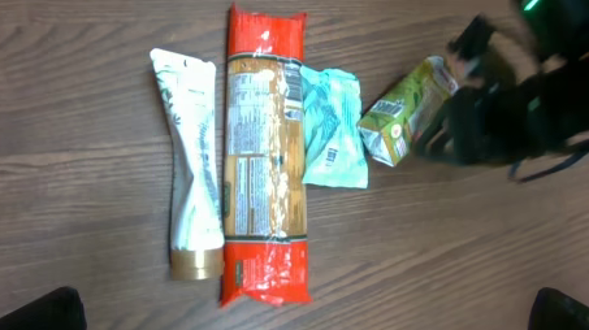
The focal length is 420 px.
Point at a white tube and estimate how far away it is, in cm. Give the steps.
Pixel: (186, 76)
Endpoints: (182, 55), (203, 278)
Span in pixels = √((203 - 182)² + (278 - 55)²) = 224 px
Actual span ≈ 21.2 cm
Distance = focal length × actual span / span in pixels = 420 × 21.2 / 224 = 39.8 cm
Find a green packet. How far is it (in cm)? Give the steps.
Pixel: (394, 122)
Endpoints: (369, 151), (449, 71)
Span in pixels = √((449 - 369)² + (151 - 71)²) = 113 px
Actual span ≈ 12.2 cm
Distance = focal length × actual span / span in pixels = 420 × 12.2 / 113 = 45.3 cm
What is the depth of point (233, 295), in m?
0.396
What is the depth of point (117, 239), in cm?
39.6
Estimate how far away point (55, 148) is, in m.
0.391
